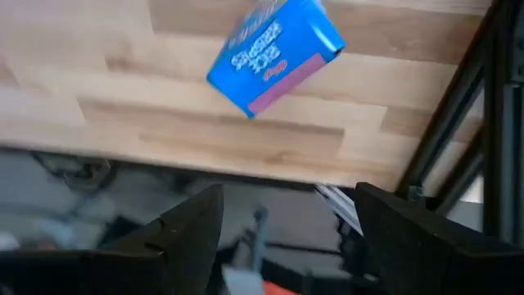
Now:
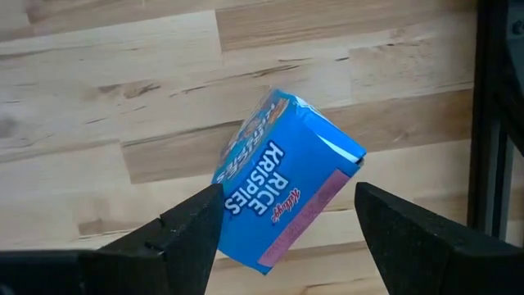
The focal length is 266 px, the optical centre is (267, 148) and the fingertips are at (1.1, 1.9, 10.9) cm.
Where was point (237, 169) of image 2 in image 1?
[246, 36]
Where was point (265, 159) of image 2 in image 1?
[267, 32]
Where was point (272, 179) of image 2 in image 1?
[268, 49]
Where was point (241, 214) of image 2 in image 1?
[242, 70]
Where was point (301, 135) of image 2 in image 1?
[299, 20]
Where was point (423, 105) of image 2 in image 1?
[431, 22]
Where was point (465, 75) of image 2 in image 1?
[483, 1]
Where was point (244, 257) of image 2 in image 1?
[237, 100]
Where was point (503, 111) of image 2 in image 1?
[493, 47]
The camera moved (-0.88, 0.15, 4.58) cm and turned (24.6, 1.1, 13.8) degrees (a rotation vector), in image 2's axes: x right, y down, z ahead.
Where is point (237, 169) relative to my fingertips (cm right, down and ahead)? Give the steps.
Match in image 1: (246, 36)
Lens distortion: small
Without the rotation = (246, 36) rotated by (-24.6, -1.1, -13.8) degrees = (232, 163)
Parallax in y = 163 - 169 = -6 px, too small to triangulate
Depth ≈ 11.7 cm
Right of the camera = (x - centre x) × depth / focal length = (237 - 267) × 11.7 / 266 = -1.3 cm
Down from the camera = (y - centre y) × depth / focal length = (169 - 148) × 11.7 / 266 = 0.9 cm
From the fingertips = (right, down, depth) - fingertips = (-1.3, 0.9, 11.7) - (1.1, 1.9, 10.9) = (-2.4, -1.0, 0.8) cm
Would closing now pinch that exact spot? maybe
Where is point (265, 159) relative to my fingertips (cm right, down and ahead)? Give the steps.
Match in image 1: (267, 32)
Lens distortion: small
Without the rotation = (267, 32) rotated by (-24.6, -1.1, -13.8) degrees = (250, 155)
Parallax in x = 250 - 265 = -15 px
Pixels from centre = 250 - 267 = -17 px
Depth = (focal length × move right - pixels from centre × move ahead) / parallax = (266 × (-0.88) - (-17) × 4.58) / (-15) = (-234.08 - (-77.86)) / (-15) = -156.22 / (-15) = 10.4 cm
Right of the camera = (x - centre x) × depth / focal length = (265 - 267) × 10.4 / 266 = -0.1 cm
Down from the camera = (y - centre y) × depth / focal length = (159 - 148) × 10.4 / 266 = 0.4 cm
From the fingertips = (right, down, depth) - fingertips = (-0.1, 0.4, 10.4) - (1.1, 1.9, 10.9) = (-1.2, -1.5, -0.5) cm
Would closing now pinch that exact spot? maybe
